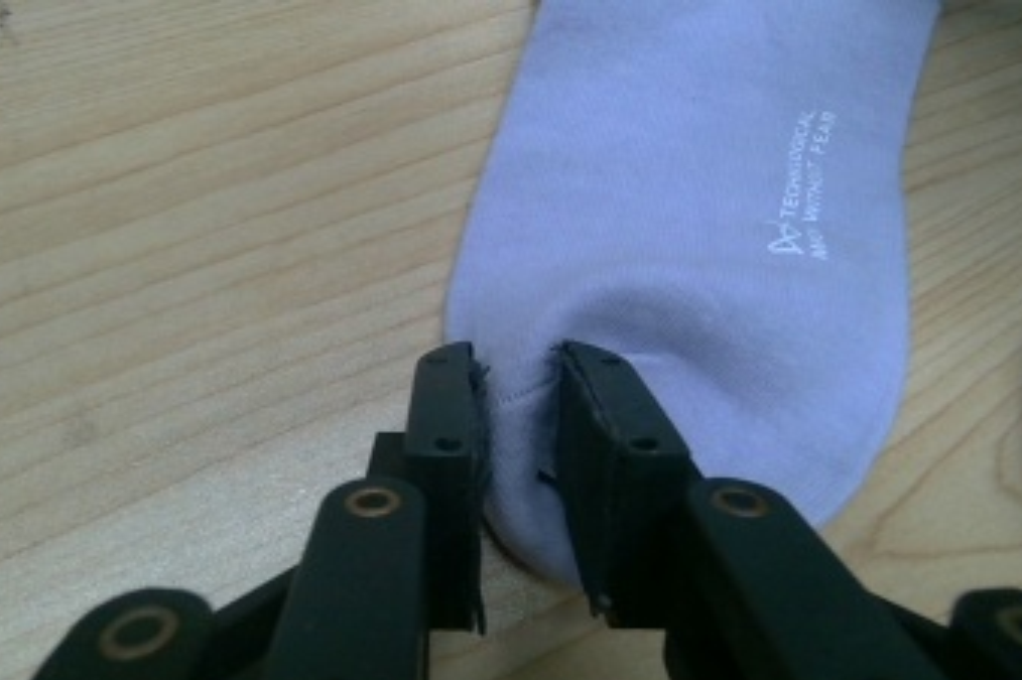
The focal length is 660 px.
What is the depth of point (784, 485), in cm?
9.5
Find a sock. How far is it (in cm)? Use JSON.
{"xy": [684, 234], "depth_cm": 12.4}
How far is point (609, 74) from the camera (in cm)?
13.9
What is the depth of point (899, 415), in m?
0.118
